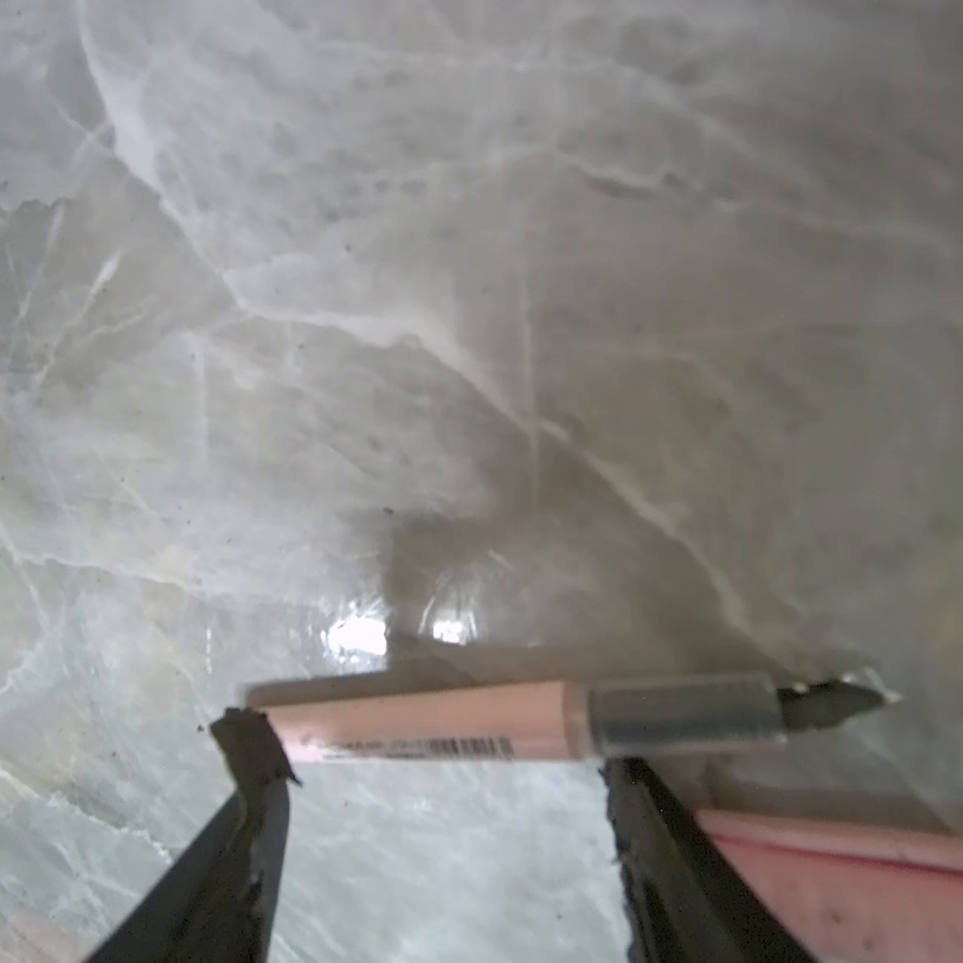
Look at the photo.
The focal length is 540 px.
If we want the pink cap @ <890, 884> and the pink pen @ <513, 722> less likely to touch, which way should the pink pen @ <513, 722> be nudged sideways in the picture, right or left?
left
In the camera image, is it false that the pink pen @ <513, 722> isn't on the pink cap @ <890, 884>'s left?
yes
